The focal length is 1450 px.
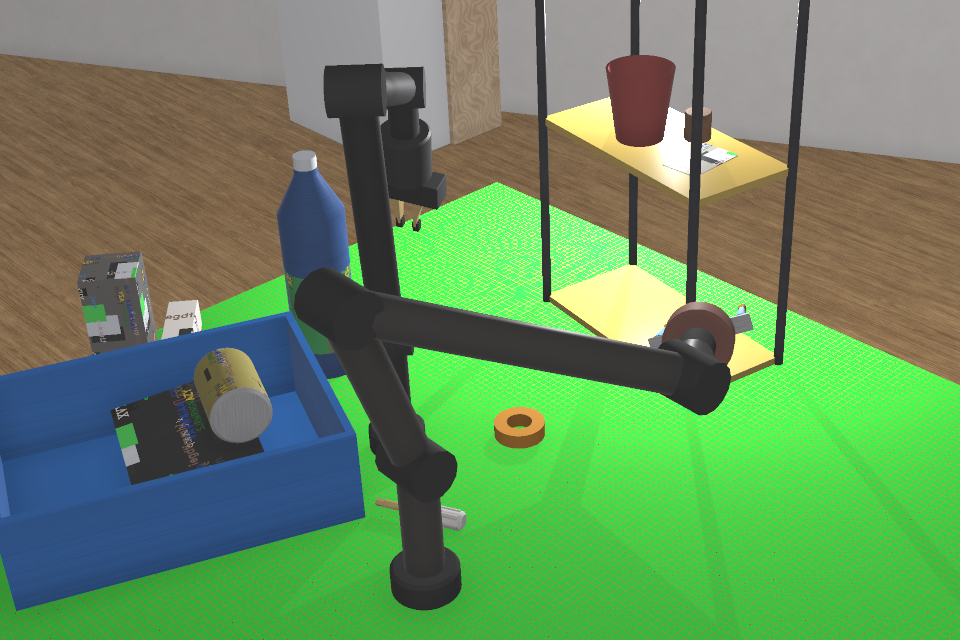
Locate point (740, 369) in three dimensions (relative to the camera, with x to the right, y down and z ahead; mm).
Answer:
(344, 65, 1911)

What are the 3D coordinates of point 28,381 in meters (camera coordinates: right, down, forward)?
(-0.556, 0.076, 1.781)

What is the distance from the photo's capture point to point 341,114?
4.816 ft

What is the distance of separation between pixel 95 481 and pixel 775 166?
3.034 feet

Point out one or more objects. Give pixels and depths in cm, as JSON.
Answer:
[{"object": "card", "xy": [708, 159], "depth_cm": 181.9}, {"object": "cup", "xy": [640, 98], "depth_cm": 181.7}]

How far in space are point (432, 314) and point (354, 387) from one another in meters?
0.111

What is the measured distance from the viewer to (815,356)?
1.948m

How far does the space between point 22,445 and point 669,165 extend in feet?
2.906

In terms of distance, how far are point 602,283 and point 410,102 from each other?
0.437 meters

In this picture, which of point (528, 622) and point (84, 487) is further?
point (84, 487)

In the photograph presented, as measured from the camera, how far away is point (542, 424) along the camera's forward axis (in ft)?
5.934

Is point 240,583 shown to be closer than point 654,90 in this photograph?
Yes

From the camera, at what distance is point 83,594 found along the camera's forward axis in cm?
160.3

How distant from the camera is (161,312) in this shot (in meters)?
3.821

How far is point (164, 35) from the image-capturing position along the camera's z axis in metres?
5.242

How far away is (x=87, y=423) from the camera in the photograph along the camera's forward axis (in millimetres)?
1838

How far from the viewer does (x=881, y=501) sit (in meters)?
1.679

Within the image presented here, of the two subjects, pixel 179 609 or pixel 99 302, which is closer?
pixel 179 609
